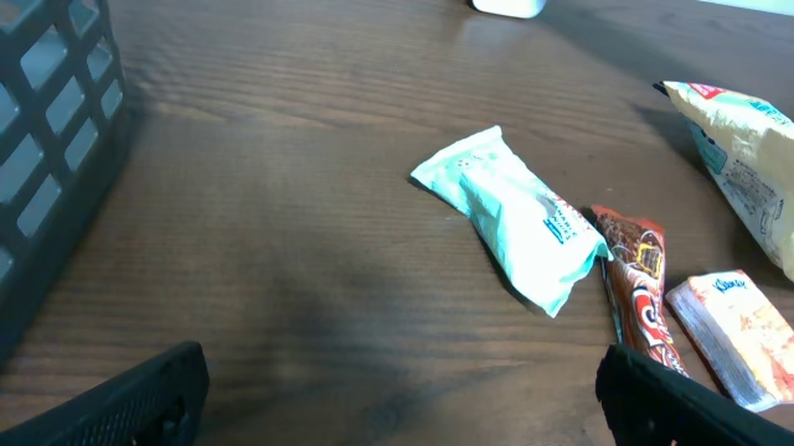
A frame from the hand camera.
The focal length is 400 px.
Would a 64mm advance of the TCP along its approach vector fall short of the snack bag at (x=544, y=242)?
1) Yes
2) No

1)

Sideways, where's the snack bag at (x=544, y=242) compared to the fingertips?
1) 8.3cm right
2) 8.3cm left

1)

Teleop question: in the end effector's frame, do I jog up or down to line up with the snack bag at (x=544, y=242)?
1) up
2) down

2)

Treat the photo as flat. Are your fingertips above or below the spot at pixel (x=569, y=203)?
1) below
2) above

1)

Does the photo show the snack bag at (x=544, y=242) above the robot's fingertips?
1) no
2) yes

2)

